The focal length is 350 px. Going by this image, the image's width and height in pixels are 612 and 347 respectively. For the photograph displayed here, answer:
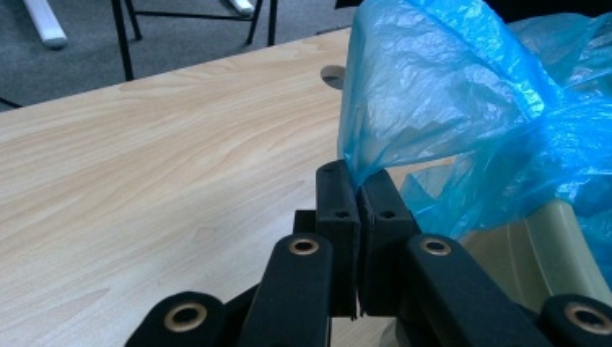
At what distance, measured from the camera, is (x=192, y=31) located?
4.766 ft

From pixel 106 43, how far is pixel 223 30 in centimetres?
44.4

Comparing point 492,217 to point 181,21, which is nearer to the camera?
point 492,217

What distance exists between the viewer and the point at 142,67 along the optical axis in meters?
1.269

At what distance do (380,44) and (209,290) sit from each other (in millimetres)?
207

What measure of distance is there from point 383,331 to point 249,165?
7.15 inches

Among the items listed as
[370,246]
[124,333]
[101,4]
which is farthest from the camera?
[101,4]

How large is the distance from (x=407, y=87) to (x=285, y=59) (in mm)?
351

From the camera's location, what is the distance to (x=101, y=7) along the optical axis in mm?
1440

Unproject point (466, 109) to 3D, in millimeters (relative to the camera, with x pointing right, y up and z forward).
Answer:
(53, 21, 114)

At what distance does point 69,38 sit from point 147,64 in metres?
0.297

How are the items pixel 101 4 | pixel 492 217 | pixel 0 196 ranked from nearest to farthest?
pixel 492 217, pixel 0 196, pixel 101 4

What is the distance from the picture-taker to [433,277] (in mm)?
62

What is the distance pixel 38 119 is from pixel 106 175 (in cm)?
8.8

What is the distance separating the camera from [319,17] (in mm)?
1721

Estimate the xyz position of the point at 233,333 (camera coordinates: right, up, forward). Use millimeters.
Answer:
(-12, -28, 61)

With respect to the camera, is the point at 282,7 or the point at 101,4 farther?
the point at 282,7

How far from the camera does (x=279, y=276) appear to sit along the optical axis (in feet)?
0.209

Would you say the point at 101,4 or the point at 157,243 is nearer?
the point at 157,243

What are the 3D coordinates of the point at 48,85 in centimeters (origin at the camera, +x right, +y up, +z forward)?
(-81.1, 27.6, 113.3)

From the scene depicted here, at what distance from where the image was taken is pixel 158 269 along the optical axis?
0.846ft

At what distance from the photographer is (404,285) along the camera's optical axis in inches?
2.98

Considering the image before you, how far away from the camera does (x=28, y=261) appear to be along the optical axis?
0.802 ft
